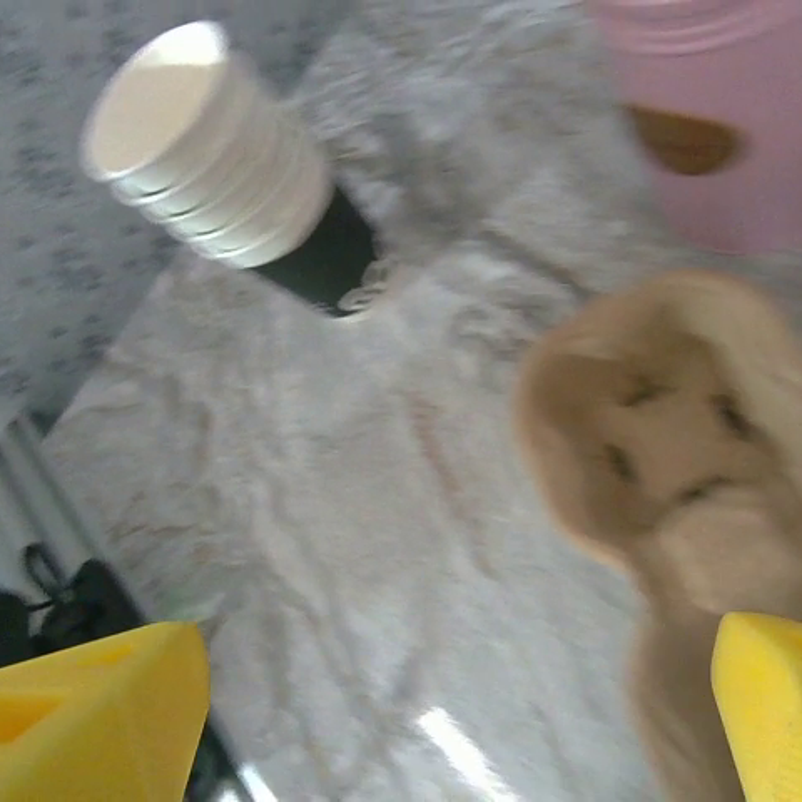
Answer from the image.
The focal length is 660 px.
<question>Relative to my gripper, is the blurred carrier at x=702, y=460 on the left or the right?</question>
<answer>right</answer>
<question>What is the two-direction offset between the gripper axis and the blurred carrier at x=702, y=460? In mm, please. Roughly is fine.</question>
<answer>right: 101 mm and down: 63 mm</answer>
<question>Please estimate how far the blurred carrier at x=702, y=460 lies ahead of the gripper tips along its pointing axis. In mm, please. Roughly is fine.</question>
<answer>approximately 160 mm</answer>
